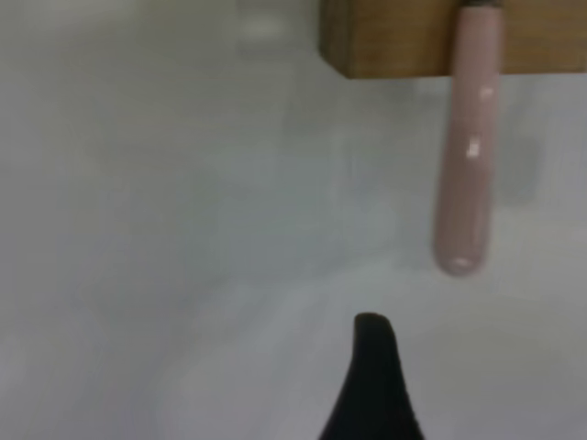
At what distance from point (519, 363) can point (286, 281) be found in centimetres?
11.2

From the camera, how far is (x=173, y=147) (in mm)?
175

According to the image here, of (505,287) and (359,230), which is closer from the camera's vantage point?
(359,230)

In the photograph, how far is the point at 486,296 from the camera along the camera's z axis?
0.730 ft

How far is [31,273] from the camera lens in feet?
0.601

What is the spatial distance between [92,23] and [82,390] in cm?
12.7

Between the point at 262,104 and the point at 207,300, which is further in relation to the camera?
the point at 207,300

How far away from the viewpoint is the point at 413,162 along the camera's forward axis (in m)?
0.193

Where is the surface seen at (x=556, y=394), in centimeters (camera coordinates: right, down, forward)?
(11.4, 7.5, 25.2)

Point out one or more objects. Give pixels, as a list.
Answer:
- pink spoon (466,173)

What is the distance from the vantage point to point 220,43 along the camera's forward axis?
16.6 centimetres

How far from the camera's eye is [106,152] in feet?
0.564

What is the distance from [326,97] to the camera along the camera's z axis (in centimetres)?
17.8

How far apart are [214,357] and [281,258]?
4.7 centimetres

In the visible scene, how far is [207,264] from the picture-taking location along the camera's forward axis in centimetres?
19.4

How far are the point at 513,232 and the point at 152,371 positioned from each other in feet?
0.471

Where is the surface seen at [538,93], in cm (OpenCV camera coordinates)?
(8.1, -4.5, 19.1)
